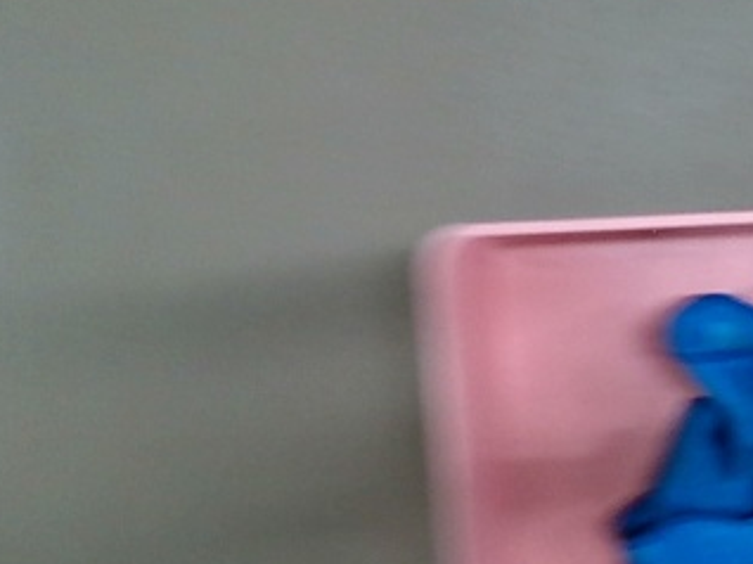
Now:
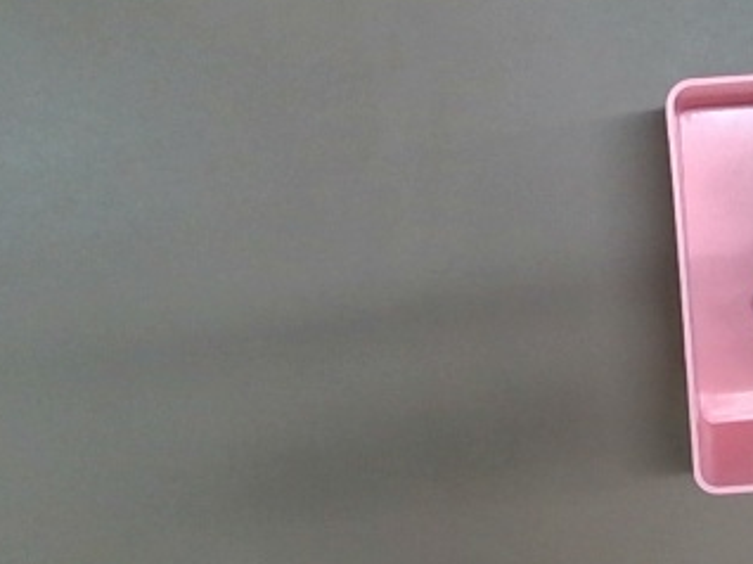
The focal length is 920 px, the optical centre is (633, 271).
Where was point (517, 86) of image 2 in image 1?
[246, 203]
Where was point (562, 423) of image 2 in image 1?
out of view
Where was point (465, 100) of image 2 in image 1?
[166, 222]
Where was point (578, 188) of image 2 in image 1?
[340, 357]
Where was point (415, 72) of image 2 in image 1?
[89, 177]
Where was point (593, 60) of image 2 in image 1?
[362, 167]
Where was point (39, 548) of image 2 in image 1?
out of view
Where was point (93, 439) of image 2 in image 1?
out of view
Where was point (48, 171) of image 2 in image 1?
out of view
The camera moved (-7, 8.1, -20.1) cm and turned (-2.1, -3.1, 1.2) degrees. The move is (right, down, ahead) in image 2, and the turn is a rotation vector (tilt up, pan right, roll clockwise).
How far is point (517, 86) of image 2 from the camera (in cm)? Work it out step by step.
Same point in image 1: (246, 203)
Lens distortion: small
Without the rotation = (246, 203) rotated by (2.1, 3.1, -1.2) degrees = (301, 178)
Shift in x = 301 - 517 = -216 px
Pixels from centre = 301 - 633 = -332 px
Depth = (focal length · move right - pixels from centre · move ahead) / shift = (920 · (-7) - (-332) · (-20.1)) / (-216) = (-6440 - 6673.2) / (-216) = -13113.2 / (-216) = 60.7 cm
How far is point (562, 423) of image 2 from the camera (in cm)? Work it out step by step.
Same point in image 1: out of view, so can't triangulate
Depth by eye ≈ 63.9 cm
